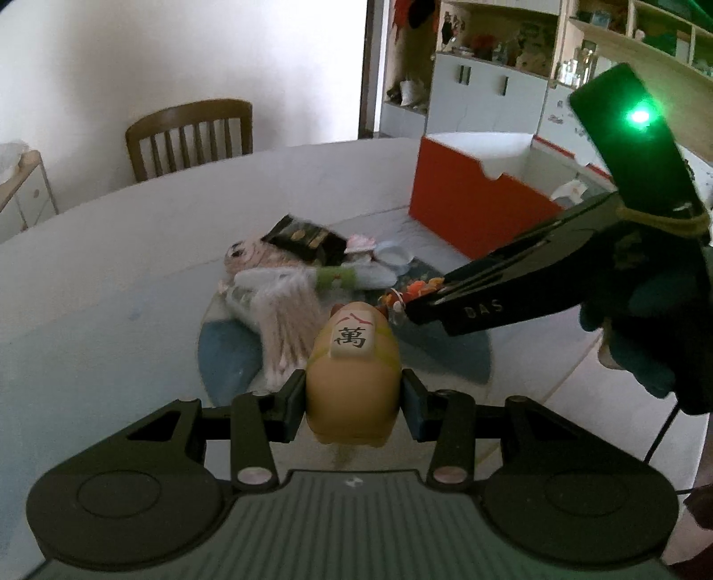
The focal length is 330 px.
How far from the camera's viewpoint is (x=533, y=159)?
47.6 centimetres

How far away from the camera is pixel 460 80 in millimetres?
1948

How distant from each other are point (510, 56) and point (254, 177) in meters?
2.385

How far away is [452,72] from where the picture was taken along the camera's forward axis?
196.6 centimetres

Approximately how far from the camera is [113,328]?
247mm

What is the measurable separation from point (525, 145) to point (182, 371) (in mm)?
569

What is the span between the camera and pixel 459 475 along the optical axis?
58 millimetres

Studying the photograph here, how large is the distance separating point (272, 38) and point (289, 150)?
73.2 centimetres

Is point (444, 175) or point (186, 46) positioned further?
point (186, 46)

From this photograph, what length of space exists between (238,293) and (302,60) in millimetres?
1153

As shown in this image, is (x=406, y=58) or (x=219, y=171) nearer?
(x=219, y=171)

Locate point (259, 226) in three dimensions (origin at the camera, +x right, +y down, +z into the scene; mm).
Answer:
(-110, -84, 376)

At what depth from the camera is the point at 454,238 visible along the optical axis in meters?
0.360

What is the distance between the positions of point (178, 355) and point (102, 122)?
3.470 feet

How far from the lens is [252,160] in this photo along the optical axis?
531mm

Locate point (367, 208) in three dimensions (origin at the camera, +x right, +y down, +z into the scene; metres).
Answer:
(0.018, -0.115, 0.421)

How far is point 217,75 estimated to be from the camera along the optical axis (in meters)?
0.884

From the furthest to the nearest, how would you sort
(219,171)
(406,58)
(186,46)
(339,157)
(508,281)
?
(406,58), (186,46), (339,157), (219,171), (508,281)

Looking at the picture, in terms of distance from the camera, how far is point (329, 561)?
39 millimetres

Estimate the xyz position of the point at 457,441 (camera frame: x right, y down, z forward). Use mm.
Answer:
(25, 35, 73)

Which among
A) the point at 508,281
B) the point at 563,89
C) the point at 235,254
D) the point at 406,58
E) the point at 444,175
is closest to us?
the point at 508,281

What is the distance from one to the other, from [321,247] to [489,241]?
17.0 centimetres

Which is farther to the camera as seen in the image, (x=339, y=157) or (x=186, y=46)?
(x=186, y=46)
